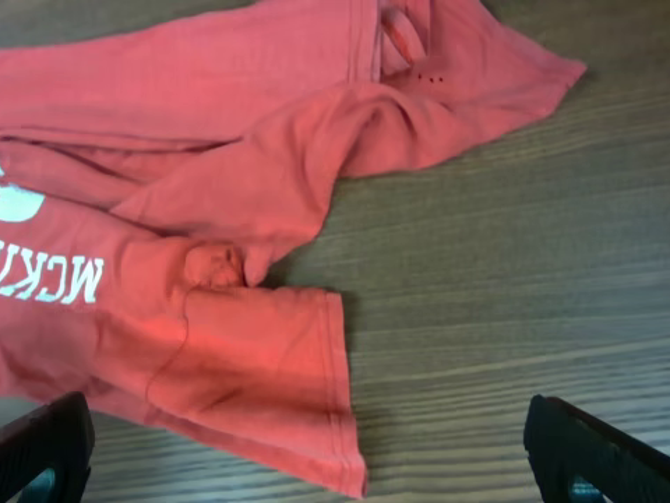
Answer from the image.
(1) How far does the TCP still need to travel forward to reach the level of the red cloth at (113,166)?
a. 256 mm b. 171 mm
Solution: a
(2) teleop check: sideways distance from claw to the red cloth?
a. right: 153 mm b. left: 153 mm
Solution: b
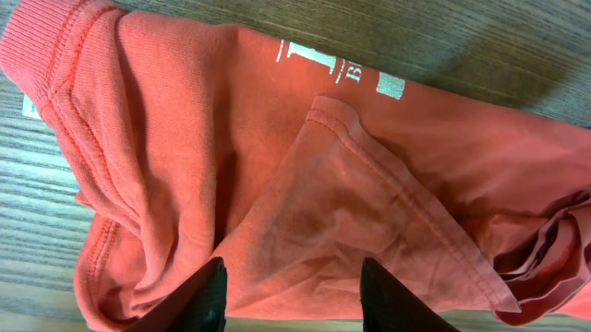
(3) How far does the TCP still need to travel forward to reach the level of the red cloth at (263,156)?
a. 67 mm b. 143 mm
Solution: a
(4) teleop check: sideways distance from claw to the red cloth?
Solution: left: 16 mm
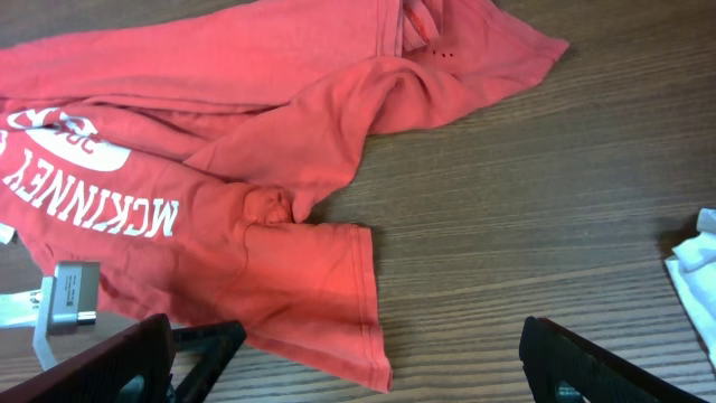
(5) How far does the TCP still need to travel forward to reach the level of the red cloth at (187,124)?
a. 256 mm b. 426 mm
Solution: a
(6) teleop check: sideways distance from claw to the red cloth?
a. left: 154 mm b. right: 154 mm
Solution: a
